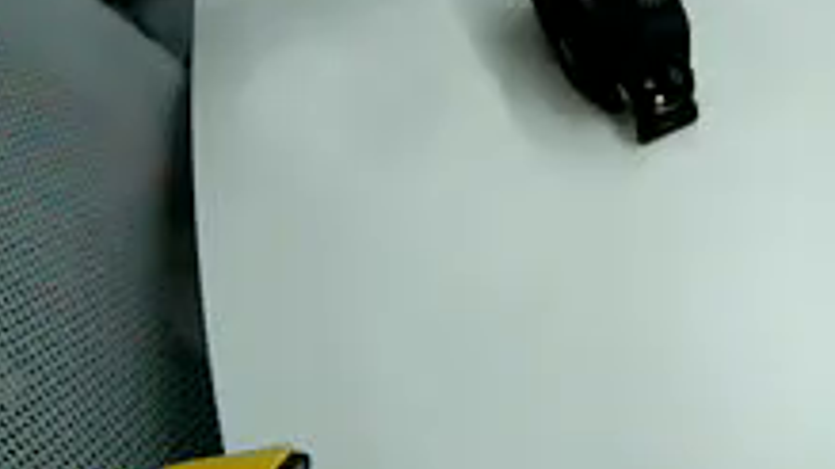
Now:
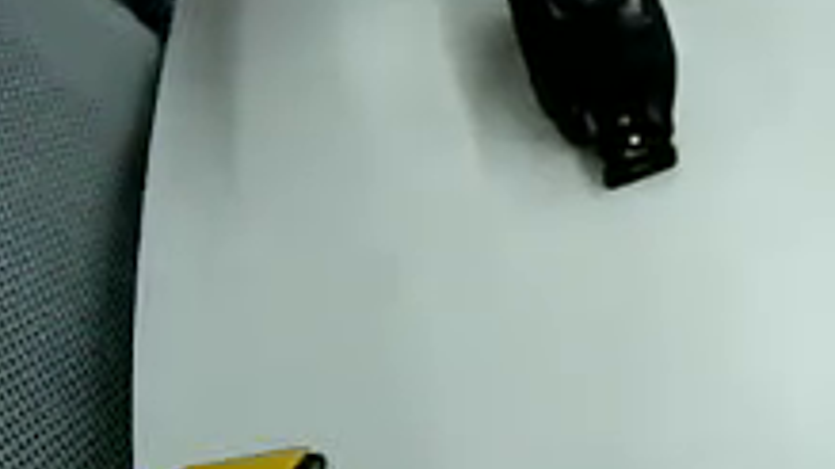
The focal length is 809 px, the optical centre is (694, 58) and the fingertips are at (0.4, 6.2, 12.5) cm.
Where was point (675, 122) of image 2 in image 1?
[693, 83]
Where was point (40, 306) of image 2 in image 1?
[96, 325]
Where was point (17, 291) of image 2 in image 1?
[71, 311]
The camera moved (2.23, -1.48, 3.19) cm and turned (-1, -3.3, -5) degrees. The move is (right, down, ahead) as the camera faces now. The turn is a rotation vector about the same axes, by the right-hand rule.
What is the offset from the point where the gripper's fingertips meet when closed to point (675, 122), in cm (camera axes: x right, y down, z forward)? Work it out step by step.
Match in image 1: (693, 83)
Lens distortion: small
Corrected for the turn = (693, 83) rotated by (1, 3.3, 5) degrees = (738, 71)
Disparity in x = 738 − 675 = 63 px
Pixels from centre = 738 − 694 = 44 px
Depth = (focal length × move right − pixels from centre × move ahead) / disparity = (809 × 2.23 − 44 × 3.19) / 63 = (1804.07 − 140.36) / 63 = 1663.71 / 63 = 26.4 cm
Right of the camera = (x − centre x) × depth / focal length = (675 − 694) × 26.4 / 809 = -0.6 cm
Down from the camera = (y − centre y) × depth / focal length = (122 − 58) × 26.4 / 809 = 2.1 cm
Offset = (right, down, depth) − fingertips = (-0.6, 2.1, 26.4) − (0.4, 6.2, 12.5) = (-1.0, -4.1, 13.9) cm
Would closing now pinch that exact spot? no
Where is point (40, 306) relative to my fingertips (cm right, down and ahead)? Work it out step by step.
Match in image 1: (96, 325)
Lens distortion: too large to triangulate
Depth by eye ≈ 20.6 cm
Right of the camera ≈ -23.1 cm
Down from the camera ≈ 8.8 cm
Offset = (right, down, depth) − fingertips = (-23.1, 8.8, 20.6) − (0.4, 6.2, 12.5) = (-23.5, 2.6, 8.1) cm
Would closing now pinch that exact spot? no
